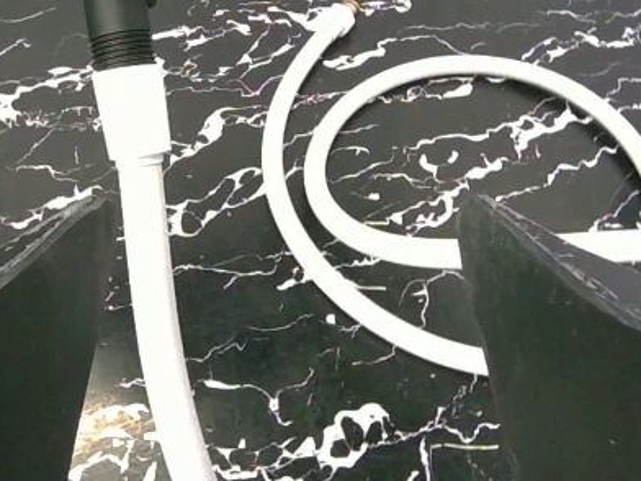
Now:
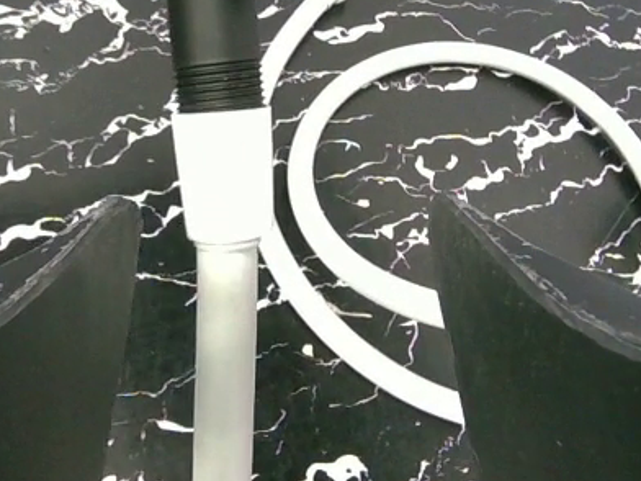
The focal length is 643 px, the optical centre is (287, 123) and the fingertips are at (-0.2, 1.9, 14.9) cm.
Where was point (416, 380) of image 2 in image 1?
[430, 338]
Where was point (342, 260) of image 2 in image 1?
[357, 243]
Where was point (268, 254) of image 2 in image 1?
[292, 242]
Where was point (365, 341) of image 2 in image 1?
[382, 308]
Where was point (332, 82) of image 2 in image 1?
[340, 100]
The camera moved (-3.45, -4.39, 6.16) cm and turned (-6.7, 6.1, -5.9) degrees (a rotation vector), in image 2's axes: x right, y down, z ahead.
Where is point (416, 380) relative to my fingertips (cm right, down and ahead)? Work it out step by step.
Same point in image 1: (430, 338)
Lens distortion: small
With the camera's turn undone = (430, 338) rotated by (6.7, -6.1, 5.9) degrees = (338, 264)
Shift in y = 264 - 380 = -116 px
Pixels from centre = 264 - 123 = 141 px
Depth = (focal length * move down - pixels from centre * move ahead) / shift = (643 * (-4.39) - 141 * 6.16) / (-116) = (-2822.77 - 868.56) / (-116) = -3691.33 / (-116) = 31.8 cm
Right of the camera = (x - centre x) * depth / focal length = (416 - 287) * 31.8 / 643 = 6.4 cm
Down from the camera = (y - centre y) * depth / focal length = (380 - 123) * 31.8 / 643 = 12.7 cm
From the fingertips = (right, down, depth) - fingertips = (6.4, 12.7, 31.8) - (-0.2, 1.9, 14.9) = (6.6, 10.8, 16.9) cm
Between the fingers? no
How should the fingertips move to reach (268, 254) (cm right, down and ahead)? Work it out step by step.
Same point in image 1: (292, 242)
Lens distortion: small
With the camera's turn undone = (292, 242) rotated by (6.7, -6.1, 5.9) degrees = (215, 162)
Shift in y = 162 - 254 = -92 px
Pixels from centre = 162 - 123 = 39 px
Depth = (focal length * move down - pixels from centre * move ahead) / shift = (643 * (-4.39) - 39 * 6.16) / (-92) = (-2822.77 - 240.24) / (-92) = -3063.01 / (-92) = 33.3 cm
Right of the camera = (x - centre x) * depth / focal length = (268 - 287) * 33.3 / 643 = -1.0 cm
Down from the camera = (y - centre y) * depth / focal length = (254 - 123) * 33.3 / 643 = 6.8 cm
From the fingertips = (right, down, depth) - fingertips = (-1.0, 6.8, 33.3) - (-0.2, 1.9, 14.9) = (-0.8, 4.9, 18.4) cm
Between the fingers? no
